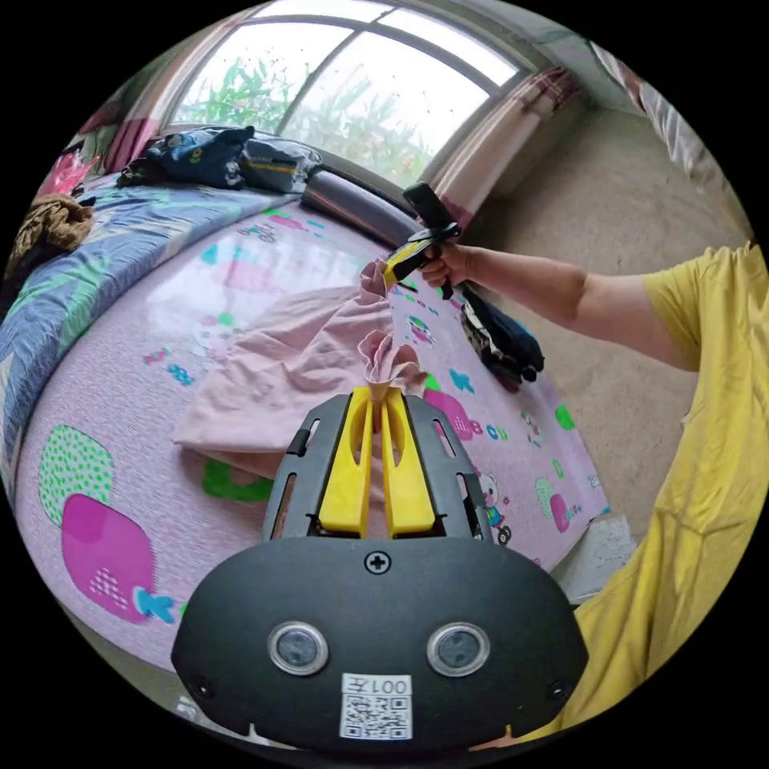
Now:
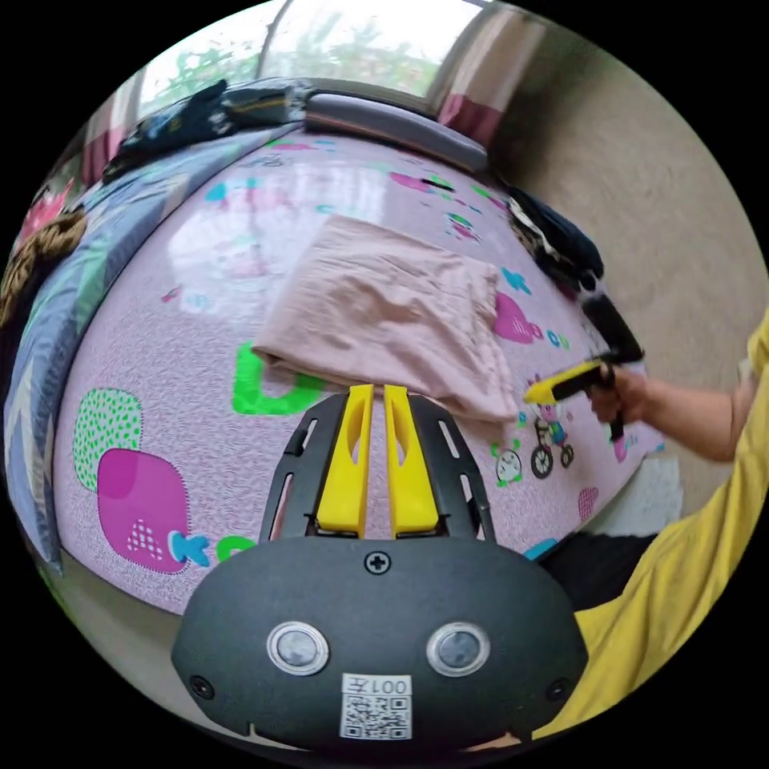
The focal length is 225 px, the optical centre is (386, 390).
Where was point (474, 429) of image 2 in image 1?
hidden
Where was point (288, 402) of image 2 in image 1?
[254, 491]
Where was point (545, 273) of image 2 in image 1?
[489, 371]
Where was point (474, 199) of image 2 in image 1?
[434, 300]
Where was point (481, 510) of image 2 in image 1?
on the gripper
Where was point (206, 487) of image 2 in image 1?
[173, 555]
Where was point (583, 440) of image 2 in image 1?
[520, 519]
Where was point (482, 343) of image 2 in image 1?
hidden
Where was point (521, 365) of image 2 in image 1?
hidden
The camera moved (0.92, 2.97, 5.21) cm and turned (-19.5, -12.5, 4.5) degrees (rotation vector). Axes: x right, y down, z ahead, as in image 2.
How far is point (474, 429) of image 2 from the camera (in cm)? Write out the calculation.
In image 1: hidden, so can't triangulate
Estimated depth ≈ 27.8 cm
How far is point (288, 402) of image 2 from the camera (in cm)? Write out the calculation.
In image 1: (254, 491)
Lens distortion: too large to triangulate
Estimated depth ≈ 22.2 cm
